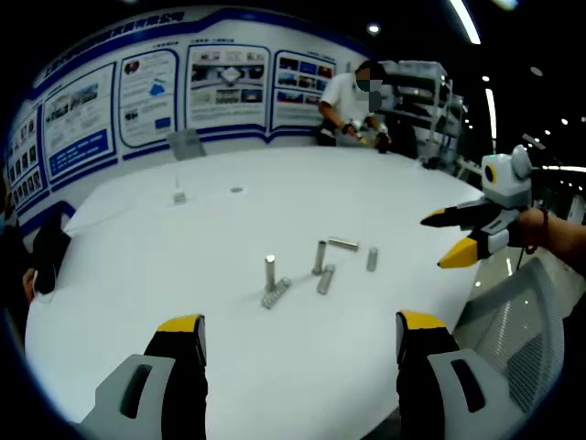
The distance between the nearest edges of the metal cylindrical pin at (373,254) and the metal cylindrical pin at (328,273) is 2.3 inches.
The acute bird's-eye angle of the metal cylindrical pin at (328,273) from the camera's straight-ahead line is 22 deg.
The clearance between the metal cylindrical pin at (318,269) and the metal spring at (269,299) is 1.5 inches.
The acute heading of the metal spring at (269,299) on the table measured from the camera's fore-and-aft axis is 30 deg.
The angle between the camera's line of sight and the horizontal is 31 deg.
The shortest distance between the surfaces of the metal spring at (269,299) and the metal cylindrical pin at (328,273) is 1.5 inches.
